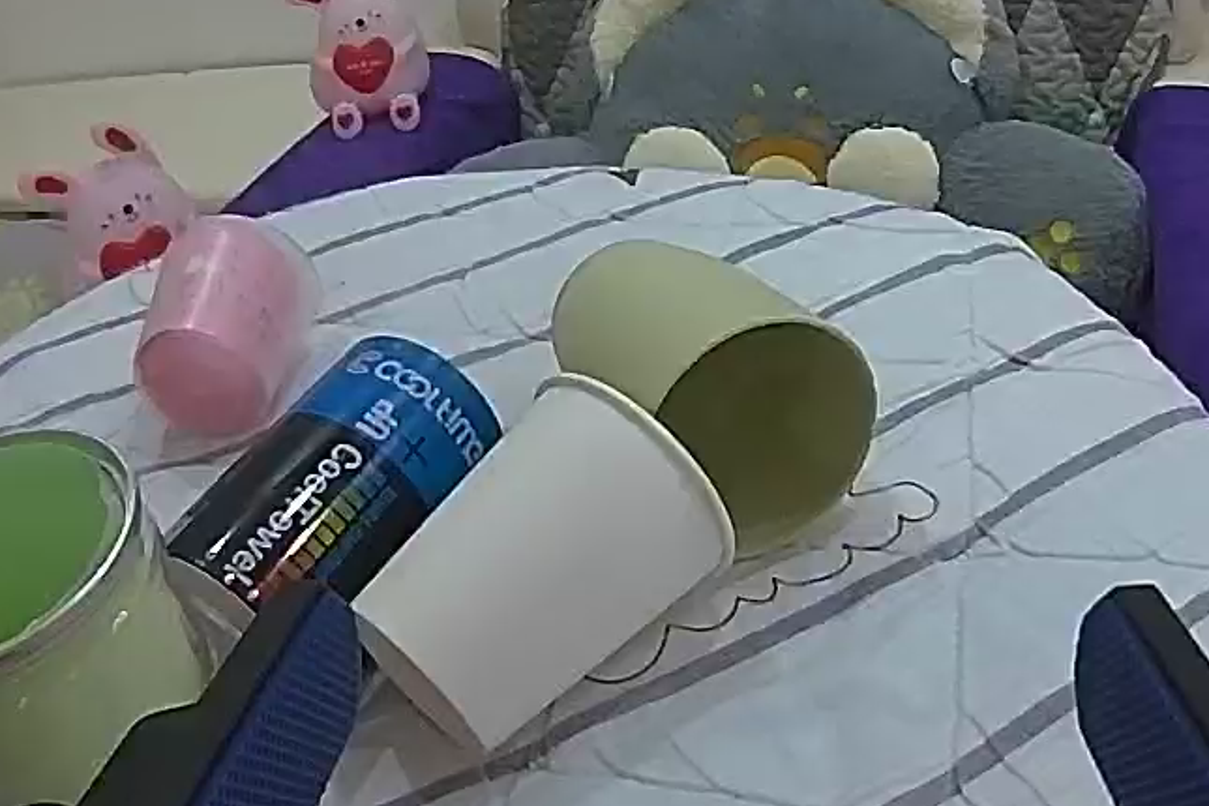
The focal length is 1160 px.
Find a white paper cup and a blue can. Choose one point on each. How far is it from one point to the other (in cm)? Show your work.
White paper cup: pixel (548, 572), depth ≈ 27.9 cm
Blue can: pixel (340, 490), depth ≈ 30.3 cm
Difference in the image plane ≈ 6.3 cm
Depth difference = 30.3 − 27.9 = 2.4 cm
Total distance = √(difference in the image plane² + depth difference²) = √(6.3² + 2.4²) = 6.7 cm
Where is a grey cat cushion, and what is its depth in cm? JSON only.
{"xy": [788, 90], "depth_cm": 97.1}
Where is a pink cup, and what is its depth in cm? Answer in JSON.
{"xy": [223, 323], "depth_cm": 39.8}
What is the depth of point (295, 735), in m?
0.096
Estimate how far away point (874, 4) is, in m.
0.976
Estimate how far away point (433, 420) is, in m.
0.333
